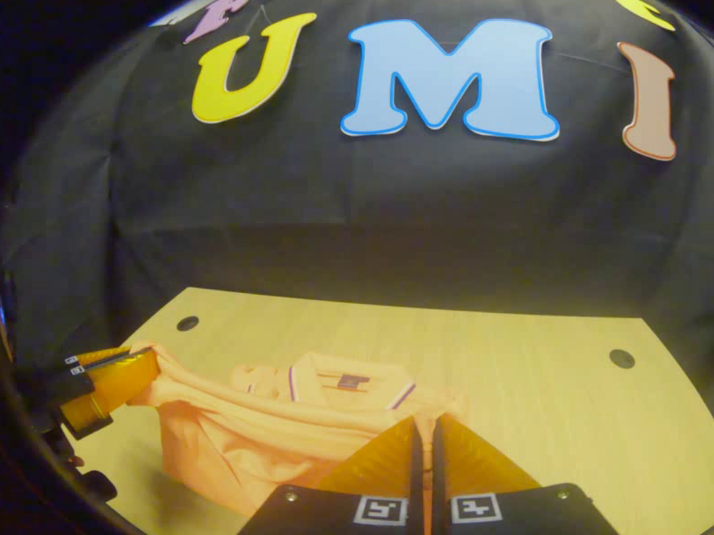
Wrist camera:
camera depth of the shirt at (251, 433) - 0.189 metres
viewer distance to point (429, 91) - 0.379 metres
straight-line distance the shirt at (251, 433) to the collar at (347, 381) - 0.191 metres
